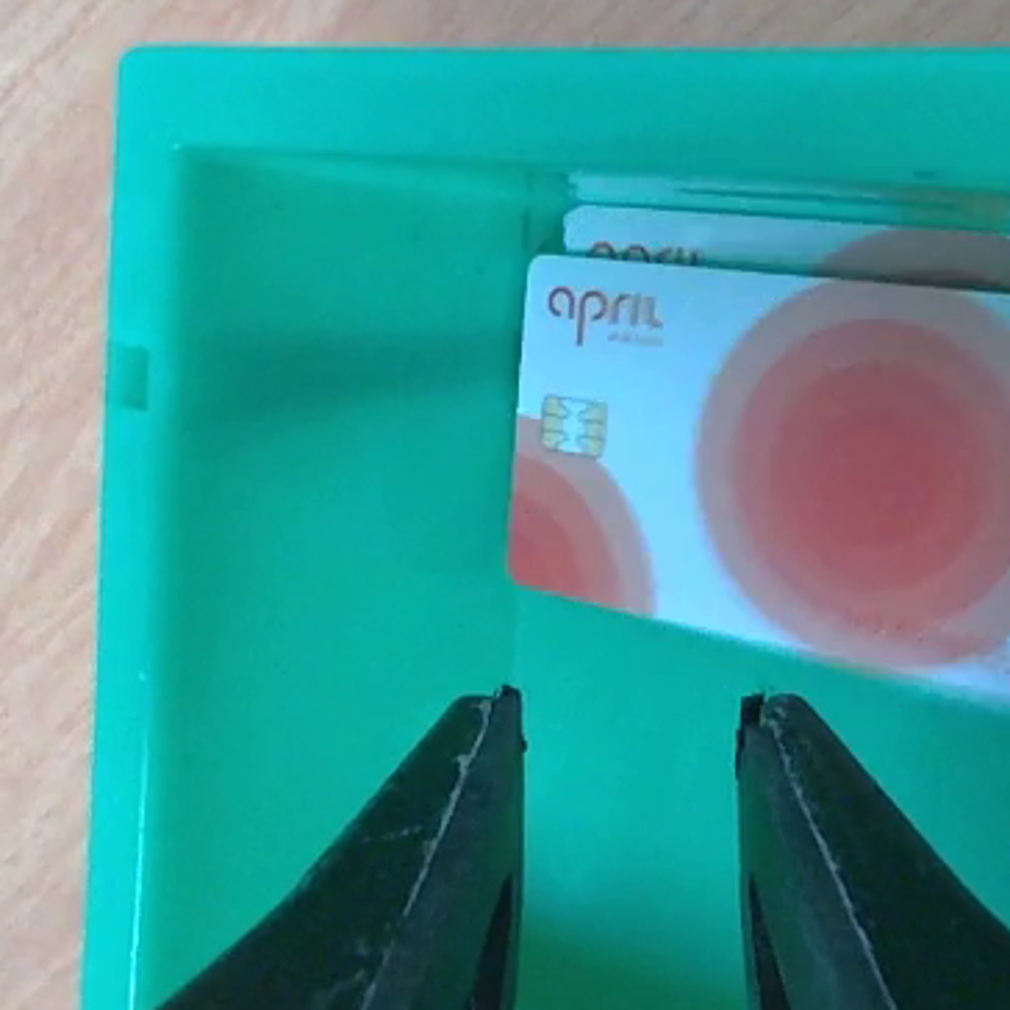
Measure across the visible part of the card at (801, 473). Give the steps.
True size ≈ 5.2 cm
Edge pixels: (785, 647), (819, 280)
Size in the image = √((819 − 785)² + (647 − 280)²) = 369 px
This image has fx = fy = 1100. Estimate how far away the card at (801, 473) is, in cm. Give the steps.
Depth = focal length × true size ÷ size in the image = 1100 × 5.2 ÷ 369 = 15.5 cm
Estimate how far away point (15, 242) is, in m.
0.242
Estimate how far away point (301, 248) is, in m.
0.132
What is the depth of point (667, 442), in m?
0.162
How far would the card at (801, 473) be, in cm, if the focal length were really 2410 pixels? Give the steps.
Depth = focal length × true size ÷ size in the image = 2410 × 5.2 ÷ 369 = 34.0 cm
